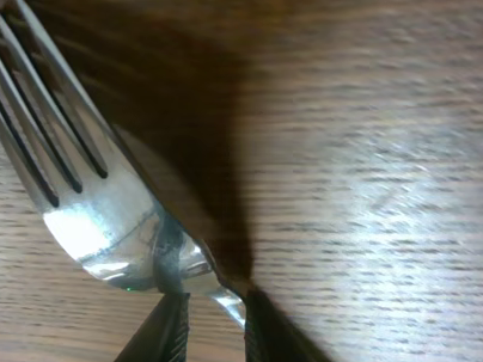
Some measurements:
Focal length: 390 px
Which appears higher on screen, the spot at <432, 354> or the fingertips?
the fingertips
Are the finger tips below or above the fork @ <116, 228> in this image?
below
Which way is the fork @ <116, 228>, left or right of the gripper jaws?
left
